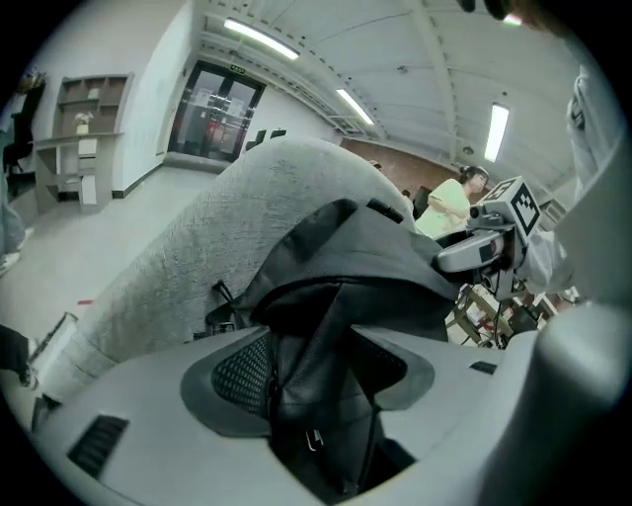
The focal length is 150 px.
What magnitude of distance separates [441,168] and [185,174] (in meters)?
5.662

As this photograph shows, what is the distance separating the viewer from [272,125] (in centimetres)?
334.4

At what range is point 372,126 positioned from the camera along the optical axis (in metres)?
3.027

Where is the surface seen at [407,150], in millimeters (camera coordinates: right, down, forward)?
(2435, -2680, 3080)

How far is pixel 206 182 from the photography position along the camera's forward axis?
2.419 m

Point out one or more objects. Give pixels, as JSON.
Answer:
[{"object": "bag", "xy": [365, 257]}]

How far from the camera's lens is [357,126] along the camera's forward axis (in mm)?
3445

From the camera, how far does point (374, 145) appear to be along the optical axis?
12.327 feet

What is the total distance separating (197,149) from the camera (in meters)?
2.736

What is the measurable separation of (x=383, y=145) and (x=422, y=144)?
1.095 meters

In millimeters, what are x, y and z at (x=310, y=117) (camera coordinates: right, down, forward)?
(-118, -4198, 3661)

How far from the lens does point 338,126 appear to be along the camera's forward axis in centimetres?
384.5

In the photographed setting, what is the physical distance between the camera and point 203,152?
2.878m

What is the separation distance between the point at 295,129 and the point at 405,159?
3273 millimetres

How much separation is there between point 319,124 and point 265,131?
86.42 inches
